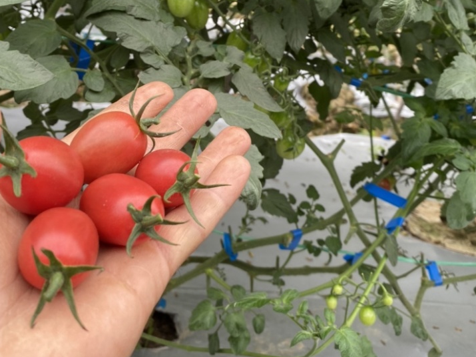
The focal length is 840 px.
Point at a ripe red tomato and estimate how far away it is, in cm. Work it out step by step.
Position in the image: (47, 177)
Edge pixels: (11, 205), (73, 151)
Apparent size = √((73 - 11)² + (205 - 151)²) = 82 px
Real size ≈ 3.5 cm
Distance from the camera = focal length × real size / apparent size = 840 × 3.5 / 82 = 35.9 cm
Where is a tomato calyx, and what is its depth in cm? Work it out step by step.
Position in the image: (58, 282)
Edge pixels: (52, 251), (82, 328)
Apparent size = √((82 - 52)² + (328 - 251)²) = 83 px
Real size ≈ 3.0 cm
Distance from the camera = focal length × real size / apparent size = 840 × 3.0 / 83 = 30.4 cm
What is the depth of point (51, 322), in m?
0.331
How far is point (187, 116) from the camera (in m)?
0.413
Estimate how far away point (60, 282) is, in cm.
30.4
